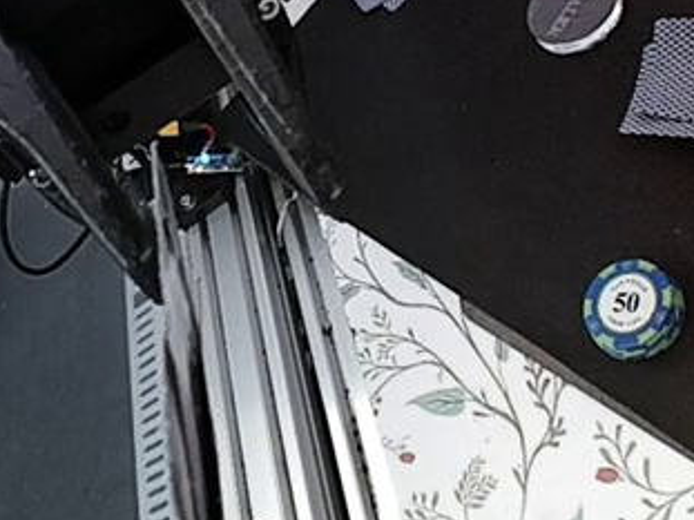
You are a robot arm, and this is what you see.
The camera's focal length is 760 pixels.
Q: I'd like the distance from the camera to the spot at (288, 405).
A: about 0.436 m
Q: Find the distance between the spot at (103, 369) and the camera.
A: about 0.549 m
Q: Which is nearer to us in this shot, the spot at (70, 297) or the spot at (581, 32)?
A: the spot at (581, 32)
